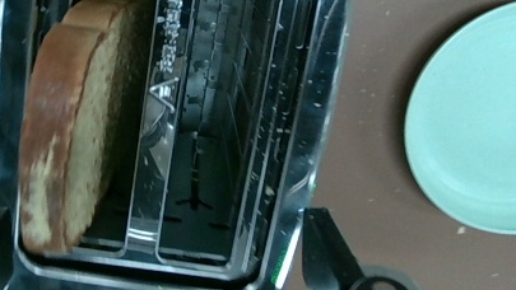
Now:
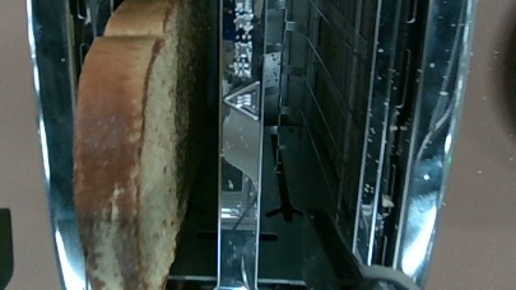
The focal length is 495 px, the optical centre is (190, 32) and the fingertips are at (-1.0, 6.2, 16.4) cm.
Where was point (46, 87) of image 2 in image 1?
[6, 60]
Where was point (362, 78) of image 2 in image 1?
[260, 88]
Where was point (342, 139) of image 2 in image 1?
[244, 143]
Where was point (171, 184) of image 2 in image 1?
[97, 156]
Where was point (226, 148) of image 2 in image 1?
[145, 129]
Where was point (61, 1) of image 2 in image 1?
out of view
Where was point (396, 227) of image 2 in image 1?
[274, 211]
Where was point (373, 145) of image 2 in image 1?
[262, 141]
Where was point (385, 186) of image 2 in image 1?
[269, 178]
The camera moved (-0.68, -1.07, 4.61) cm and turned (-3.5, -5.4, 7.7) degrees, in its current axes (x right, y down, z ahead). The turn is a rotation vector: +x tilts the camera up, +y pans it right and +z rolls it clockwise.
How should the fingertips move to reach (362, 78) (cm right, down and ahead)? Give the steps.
Same point in image 1: (260, 88)
Lens distortion: small
Corrected for the turn = (260, 88) rotated by (3.5, 5.4, -7.7) degrees = (313, 45)
Parallax in x = 313 - 362 = -49 px
Pixels from centre = 313 - 190 = 123 px
Depth = (focal length * move right - pixels from centre * move ahead) / parallax = (495 * (-0.68) - 123 * 4.61) / (-49) = (-336.6 - 567.03) / (-49) = -903.63 / (-49) = 18.4 cm
Right of the camera = (x - centre x) * depth / focal length = (362 - 190) * 18.4 / 495 = 6.4 cm
Down from the camera = (y - centre y) * depth / focal length = (78 - 32) * 18.4 / 495 = 1.7 cm
From the fingertips = (right, down, depth) - fingertips = (6.4, 1.7, 18.4) - (-1.0, 6.2, 16.4) = (7.4, -4.5, 2.0) cm
If I closed now, would that point be between the fingertips? no
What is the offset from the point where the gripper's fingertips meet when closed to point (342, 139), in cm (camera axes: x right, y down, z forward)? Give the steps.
Same point in image 1: (244, 143)
Lens distortion: small
Corrected for the turn = (244, 143) rotated by (3.5, 5.4, -7.7) degrees = (303, 102)
Parallax in x = 303 - 342 = -39 px
Pixels from centre = 303 - 190 = 113 px
Depth = (focal length * move right - pixels from centre * move ahead) / parallax = (495 * (-0.68) - 113 * 4.61) / (-39) = (-336.6 - 520.93) / (-39) = -857.53 / (-39) = 22.0 cm
Right of the camera = (x - centre x) * depth / focal length = (342 - 190) * 22.0 / 495 = 6.8 cm
Down from the camera = (y - centre y) * depth / focal length = (139 - 32) * 22.0 / 495 = 4.8 cm
From the fingertips = (right, down, depth) - fingertips = (6.8, 4.8, 22.0) - (-1.0, 6.2, 16.4) = (7.8, -1.4, 5.6) cm
If I closed now, would that point be between the fingertips? no
